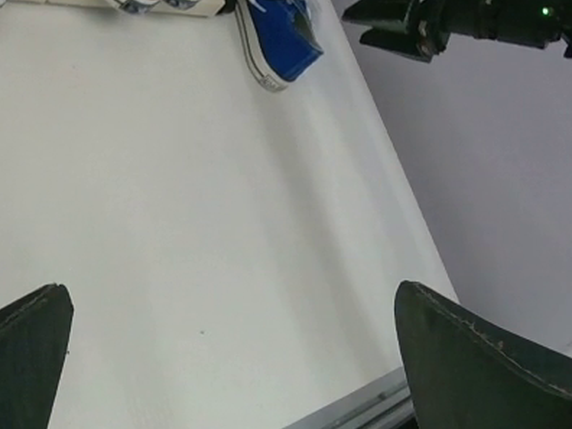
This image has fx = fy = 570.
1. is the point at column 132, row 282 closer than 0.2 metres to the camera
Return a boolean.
false
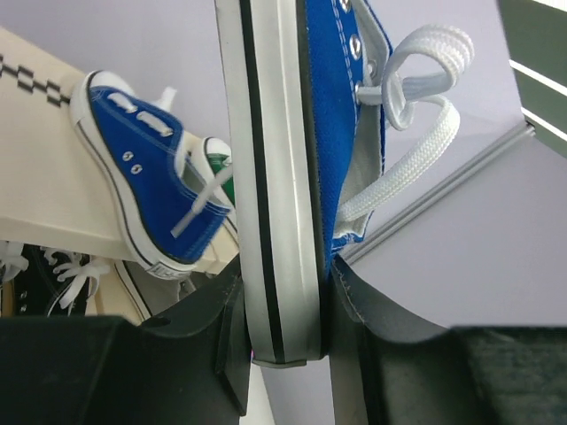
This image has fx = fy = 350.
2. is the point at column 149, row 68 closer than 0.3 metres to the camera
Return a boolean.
false
